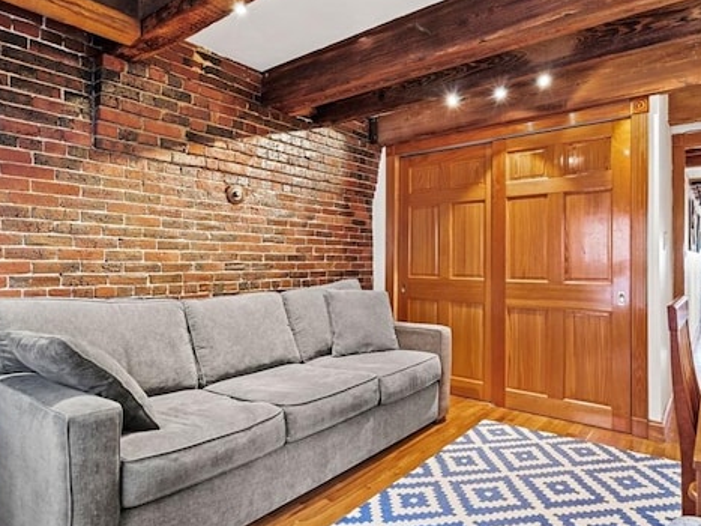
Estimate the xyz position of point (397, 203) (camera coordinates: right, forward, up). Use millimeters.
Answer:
(431, 4266, 532)

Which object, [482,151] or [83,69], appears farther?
[482,151]

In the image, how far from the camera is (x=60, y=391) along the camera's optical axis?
1.72 m

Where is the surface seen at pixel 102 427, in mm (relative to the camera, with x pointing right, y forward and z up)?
(-773, 1567, -519)

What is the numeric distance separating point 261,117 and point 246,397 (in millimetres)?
2005

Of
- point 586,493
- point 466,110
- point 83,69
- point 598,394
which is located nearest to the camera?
point 586,493

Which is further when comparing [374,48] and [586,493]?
[374,48]

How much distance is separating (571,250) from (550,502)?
5.84ft

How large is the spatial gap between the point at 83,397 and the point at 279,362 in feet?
4.41

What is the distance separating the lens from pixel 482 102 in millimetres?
3598

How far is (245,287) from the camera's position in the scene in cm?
331

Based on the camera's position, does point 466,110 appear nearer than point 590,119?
No

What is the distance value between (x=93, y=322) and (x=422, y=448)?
74.9 inches

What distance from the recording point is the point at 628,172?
299 cm

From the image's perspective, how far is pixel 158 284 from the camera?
2874 mm

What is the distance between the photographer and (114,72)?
2629 mm

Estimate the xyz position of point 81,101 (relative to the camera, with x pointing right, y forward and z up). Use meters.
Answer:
(-1.36, 2.59, 0.82)

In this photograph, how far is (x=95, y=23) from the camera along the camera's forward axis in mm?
2339

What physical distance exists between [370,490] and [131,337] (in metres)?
1.37

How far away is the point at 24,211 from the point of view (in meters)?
2.39

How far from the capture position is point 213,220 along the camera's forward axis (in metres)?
3.13

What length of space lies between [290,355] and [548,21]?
225 centimetres

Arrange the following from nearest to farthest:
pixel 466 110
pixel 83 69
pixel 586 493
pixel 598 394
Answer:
pixel 586 493 → pixel 83 69 → pixel 598 394 → pixel 466 110
